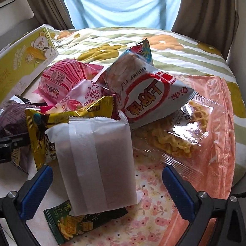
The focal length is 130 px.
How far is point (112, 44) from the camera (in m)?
0.730
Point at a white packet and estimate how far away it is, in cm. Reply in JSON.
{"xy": [98, 165], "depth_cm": 9.7}
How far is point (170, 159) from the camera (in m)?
0.131
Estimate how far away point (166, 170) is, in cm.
9.8
